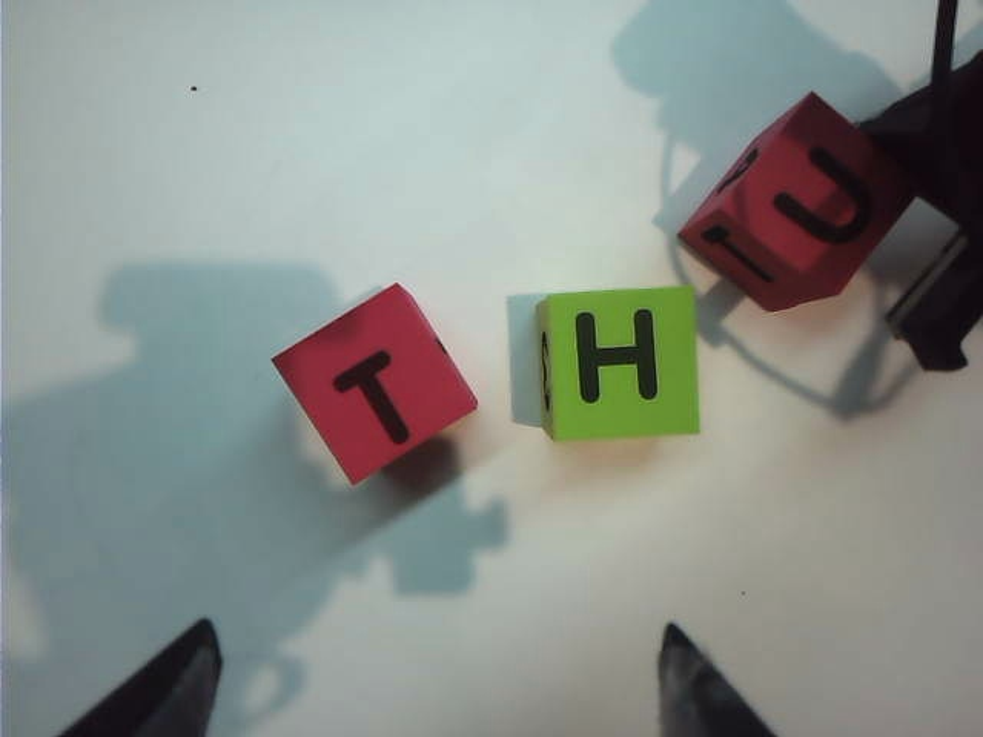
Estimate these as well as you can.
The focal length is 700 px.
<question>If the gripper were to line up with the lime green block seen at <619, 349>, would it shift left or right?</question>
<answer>Right.</answer>
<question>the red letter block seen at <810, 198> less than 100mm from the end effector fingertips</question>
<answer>No.</answer>
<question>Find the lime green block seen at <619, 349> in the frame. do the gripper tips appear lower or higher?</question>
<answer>Lower.</answer>
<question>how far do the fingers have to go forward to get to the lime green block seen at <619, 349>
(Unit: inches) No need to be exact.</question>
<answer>About 6in.</answer>
